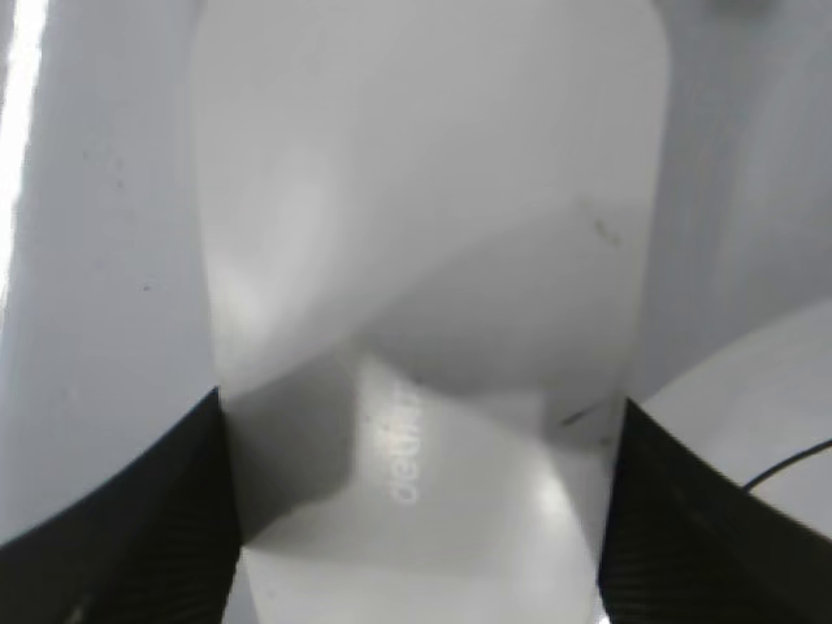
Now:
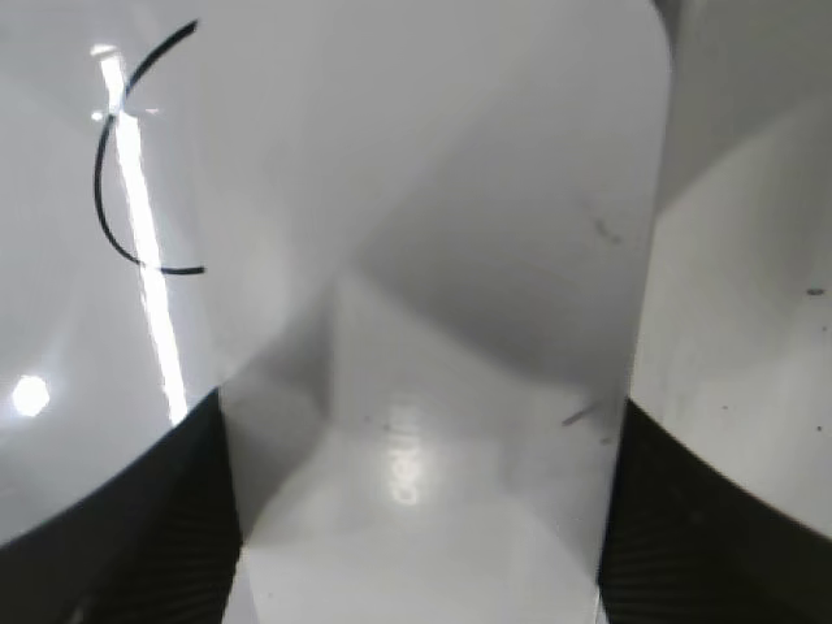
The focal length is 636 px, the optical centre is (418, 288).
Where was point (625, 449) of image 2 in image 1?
on the gripper
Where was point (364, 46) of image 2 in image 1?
out of view
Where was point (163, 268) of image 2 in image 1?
hidden
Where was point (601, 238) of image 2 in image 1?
moved
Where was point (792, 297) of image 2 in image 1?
out of view
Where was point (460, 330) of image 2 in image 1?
out of view
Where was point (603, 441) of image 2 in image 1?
moved
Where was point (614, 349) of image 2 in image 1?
moved
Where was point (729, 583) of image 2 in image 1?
on the gripper
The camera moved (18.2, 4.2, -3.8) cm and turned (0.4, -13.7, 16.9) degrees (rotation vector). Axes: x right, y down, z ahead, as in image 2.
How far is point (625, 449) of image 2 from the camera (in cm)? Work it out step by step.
Same point in image 1: it moves with the camera, so can't triangulate
Depth by eye: about 9.4 cm
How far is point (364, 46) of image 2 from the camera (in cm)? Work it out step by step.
Same point in image 1: out of view, so can't triangulate
Depth by eye: about 7.5 cm
